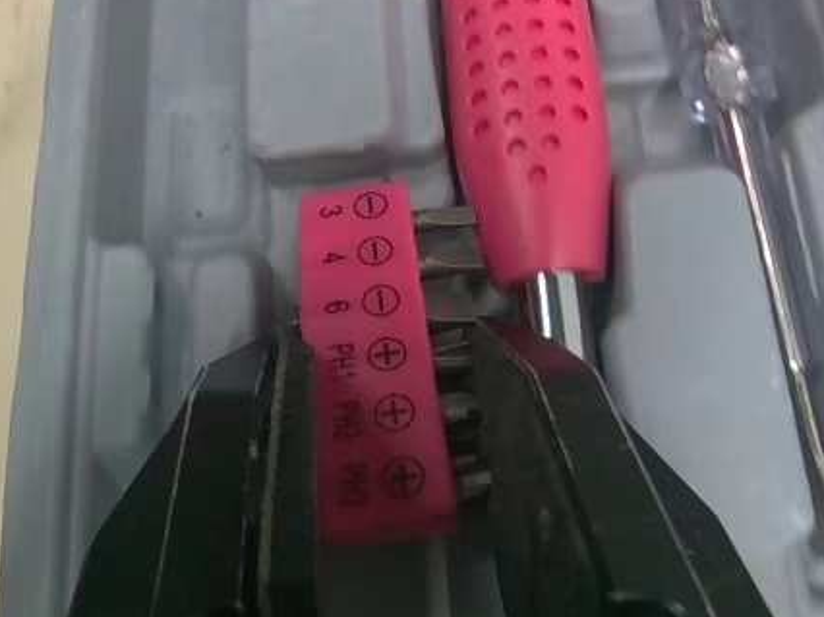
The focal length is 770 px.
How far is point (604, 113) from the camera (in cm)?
10.7
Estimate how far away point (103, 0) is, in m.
0.125
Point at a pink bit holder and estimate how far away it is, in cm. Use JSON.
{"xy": [368, 267], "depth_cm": 10.2}
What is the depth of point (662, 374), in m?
0.096
